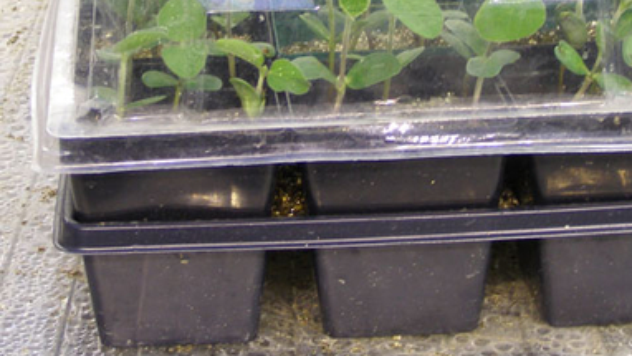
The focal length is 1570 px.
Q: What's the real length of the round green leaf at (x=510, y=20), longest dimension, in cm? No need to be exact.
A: About 3cm
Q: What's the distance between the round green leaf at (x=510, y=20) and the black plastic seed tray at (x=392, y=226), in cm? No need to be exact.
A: About 10cm
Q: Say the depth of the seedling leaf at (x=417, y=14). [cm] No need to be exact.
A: About 66cm
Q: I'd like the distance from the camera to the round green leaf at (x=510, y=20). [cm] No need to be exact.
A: About 65cm
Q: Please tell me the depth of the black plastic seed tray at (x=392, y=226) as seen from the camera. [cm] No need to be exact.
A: About 65cm
